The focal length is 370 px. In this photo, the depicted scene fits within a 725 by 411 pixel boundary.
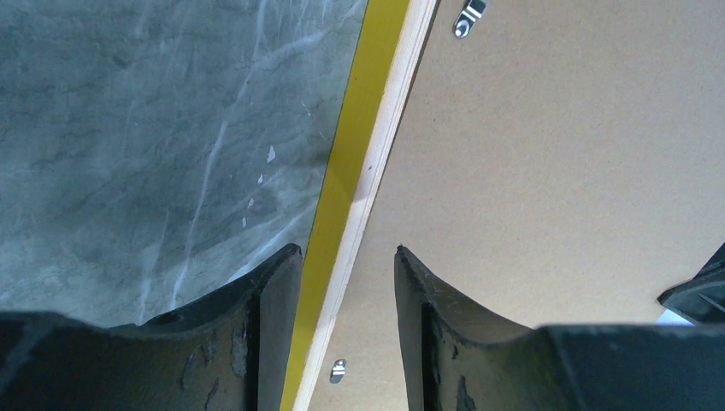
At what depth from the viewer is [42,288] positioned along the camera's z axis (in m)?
0.109

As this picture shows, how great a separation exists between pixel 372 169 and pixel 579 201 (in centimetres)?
15.3

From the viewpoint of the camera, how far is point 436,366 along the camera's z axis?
6.8cm

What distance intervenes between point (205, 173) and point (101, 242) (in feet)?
0.126

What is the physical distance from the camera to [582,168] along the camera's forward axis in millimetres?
224

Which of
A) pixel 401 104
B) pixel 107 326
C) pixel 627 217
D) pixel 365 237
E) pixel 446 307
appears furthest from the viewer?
pixel 627 217

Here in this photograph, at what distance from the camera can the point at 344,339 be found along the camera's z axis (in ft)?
0.748

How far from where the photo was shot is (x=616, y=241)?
0.273m

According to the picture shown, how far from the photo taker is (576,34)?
17.9 cm

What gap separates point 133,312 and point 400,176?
12.5 centimetres

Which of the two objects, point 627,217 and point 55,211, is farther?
point 627,217

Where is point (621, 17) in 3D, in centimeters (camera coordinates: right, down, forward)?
(13.3, -9.7, 18.7)

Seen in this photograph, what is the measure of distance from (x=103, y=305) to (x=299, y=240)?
83mm

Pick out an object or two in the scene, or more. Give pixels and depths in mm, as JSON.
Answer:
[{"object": "board", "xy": [556, 171], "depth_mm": 217}]

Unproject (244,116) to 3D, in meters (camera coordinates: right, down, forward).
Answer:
(-0.041, -0.032, 0.128)

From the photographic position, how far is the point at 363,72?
0.150 m

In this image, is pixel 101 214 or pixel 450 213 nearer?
pixel 101 214

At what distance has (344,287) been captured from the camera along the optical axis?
20.1 cm
